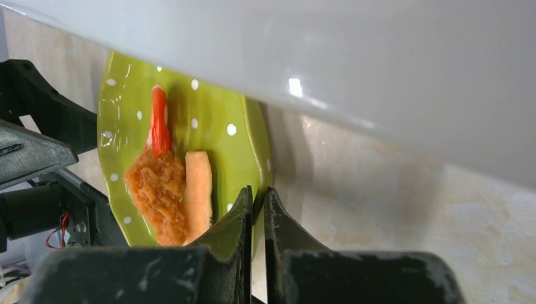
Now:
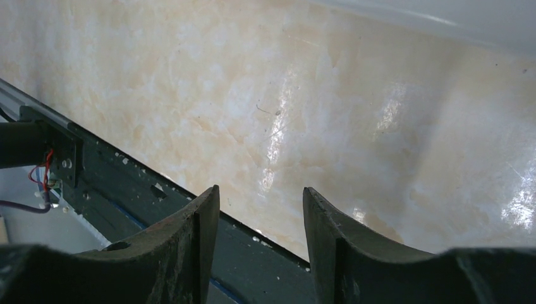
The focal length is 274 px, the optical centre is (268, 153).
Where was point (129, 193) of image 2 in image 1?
hidden
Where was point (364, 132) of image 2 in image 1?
[422, 199]
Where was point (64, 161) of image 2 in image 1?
[78, 225]
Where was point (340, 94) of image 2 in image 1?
[381, 147]
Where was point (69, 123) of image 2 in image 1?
[81, 183]
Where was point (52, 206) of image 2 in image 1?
hidden
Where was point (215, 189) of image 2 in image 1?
on the gripper
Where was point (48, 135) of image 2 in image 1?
[64, 194]
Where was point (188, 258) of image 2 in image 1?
on the gripper
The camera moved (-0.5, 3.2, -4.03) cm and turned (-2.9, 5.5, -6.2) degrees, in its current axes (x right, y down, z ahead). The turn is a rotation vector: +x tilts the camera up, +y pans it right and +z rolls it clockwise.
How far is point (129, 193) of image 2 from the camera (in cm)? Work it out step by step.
Match in image 1: hidden, so can't triangulate
Estimated depth ≈ 30.6 cm
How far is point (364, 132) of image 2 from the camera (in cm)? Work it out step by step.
Match in image 1: (422, 199)
Lens distortion: small
Without the rotation = (422, 199) rotated by (2.9, -5.5, 6.2) degrees = (383, 197)
Shift in y = 197 - 132 = 65 px
Pixels from centre = 197 - 153 = 44 px
Depth = (focal length · move down - pixels from centre · move ahead) / shift = (274 · 3.2 - 44 · (-4.03)) / 65 = (876.8 - (-177.32)) / 65 = 1054.12 / 65 = 16.2 cm
